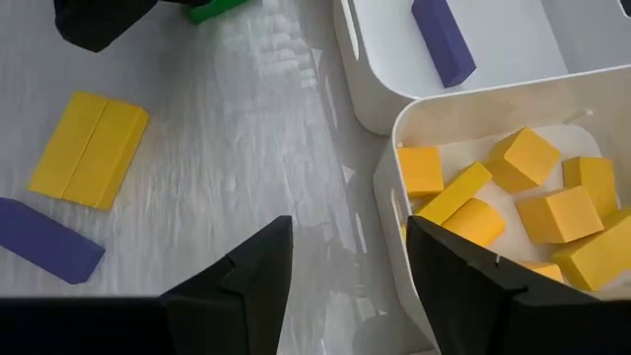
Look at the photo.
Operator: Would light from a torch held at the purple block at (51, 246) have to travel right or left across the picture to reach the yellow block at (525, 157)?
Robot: right
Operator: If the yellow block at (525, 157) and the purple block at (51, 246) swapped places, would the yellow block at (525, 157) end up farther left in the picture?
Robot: yes
